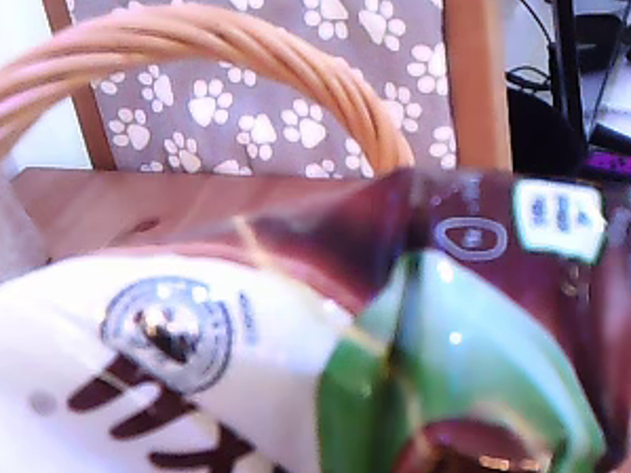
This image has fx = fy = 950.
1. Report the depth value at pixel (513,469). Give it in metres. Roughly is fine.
0.09 metres.
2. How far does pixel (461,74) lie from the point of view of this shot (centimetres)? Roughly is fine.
59 centimetres.
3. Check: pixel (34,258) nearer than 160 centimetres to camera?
Yes.
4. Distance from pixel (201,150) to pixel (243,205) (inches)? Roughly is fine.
3 inches.
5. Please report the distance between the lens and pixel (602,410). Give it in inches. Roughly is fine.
4 inches.
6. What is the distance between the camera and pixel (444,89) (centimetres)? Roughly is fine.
59 centimetres.
